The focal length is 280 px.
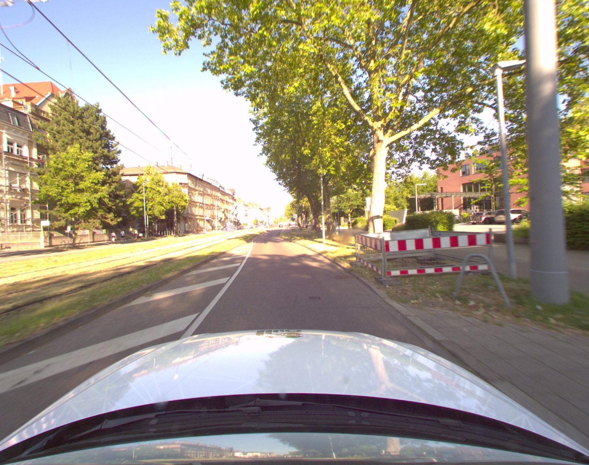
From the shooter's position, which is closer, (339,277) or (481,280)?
(481,280)

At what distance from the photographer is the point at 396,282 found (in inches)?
263

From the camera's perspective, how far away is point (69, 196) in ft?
88.0

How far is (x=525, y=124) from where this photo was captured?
473 cm

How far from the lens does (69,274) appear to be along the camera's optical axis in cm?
972

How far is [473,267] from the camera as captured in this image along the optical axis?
697 cm

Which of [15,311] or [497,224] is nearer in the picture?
[15,311]

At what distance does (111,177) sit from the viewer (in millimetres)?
38826

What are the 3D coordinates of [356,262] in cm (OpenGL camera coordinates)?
(206, -98, -958)

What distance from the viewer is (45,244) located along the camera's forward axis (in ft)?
95.6

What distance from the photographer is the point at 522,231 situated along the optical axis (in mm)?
13109

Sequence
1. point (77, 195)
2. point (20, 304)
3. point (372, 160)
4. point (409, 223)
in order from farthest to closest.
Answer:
point (77, 195)
point (409, 223)
point (372, 160)
point (20, 304)

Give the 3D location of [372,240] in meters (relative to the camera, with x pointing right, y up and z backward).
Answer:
(2.07, -0.22, -7.72)

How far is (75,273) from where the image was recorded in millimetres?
9716

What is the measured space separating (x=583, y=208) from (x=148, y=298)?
44.4ft

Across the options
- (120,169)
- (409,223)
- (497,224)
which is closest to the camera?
(409,223)

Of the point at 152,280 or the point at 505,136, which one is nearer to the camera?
the point at 505,136

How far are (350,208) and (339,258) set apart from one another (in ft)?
197

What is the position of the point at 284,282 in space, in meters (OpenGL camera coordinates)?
(-0.30, -1.34, -7.72)

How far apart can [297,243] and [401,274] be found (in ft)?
57.2

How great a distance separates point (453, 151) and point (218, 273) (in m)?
14.5

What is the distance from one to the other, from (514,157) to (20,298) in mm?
19369

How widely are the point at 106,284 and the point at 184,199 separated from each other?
49.8m
